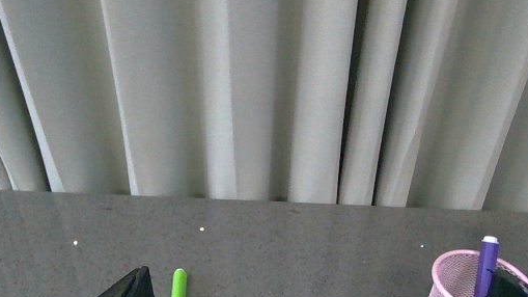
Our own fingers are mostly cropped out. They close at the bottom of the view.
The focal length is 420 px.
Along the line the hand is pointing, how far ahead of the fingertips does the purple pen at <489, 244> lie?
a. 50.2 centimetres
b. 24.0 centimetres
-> b. 24.0 centimetres
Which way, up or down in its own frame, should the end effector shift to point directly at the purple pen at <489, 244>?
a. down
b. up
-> a. down
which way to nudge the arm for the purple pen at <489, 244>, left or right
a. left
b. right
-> b. right
